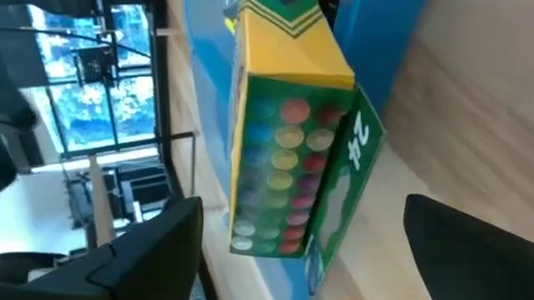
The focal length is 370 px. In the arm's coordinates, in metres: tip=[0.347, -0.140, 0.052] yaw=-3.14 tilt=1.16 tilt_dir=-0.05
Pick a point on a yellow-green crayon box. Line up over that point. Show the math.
Yellow-green crayon box: pixel (293, 82)
Spot straight below the gripper: (322, 208)
Offset right in the picture ≈ 0.007 m, after correcting for the viewing angle (in raw pixels, the point is left of the landing spot)
Offset up in the picture ≈ 0.040 m
Picture right, in the arm's axes = (cos(yaw), sin(yaw)) = (cos(-3.14), sin(-3.14)) = (-1.000, -0.002)
Picture up, in the arm's axes = (-sin(yaw), cos(yaw)) = (0.002, -1.000)
Move = offset right × picture right + offset up × picture up = 0.007 × (-1.000, -0.002) + 0.040 × (0.002, -1.000) = (-0.007, -0.040) m
New position = tip + move = (0.347, -0.140) + (-0.007, -0.040) = (0.340, -0.180) m
Distance to move = √((-0.007)² + (-0.040)²) = 0.041 m
Already lined up (within 0.02 m)? 0.041 ≥ 0.02, so no
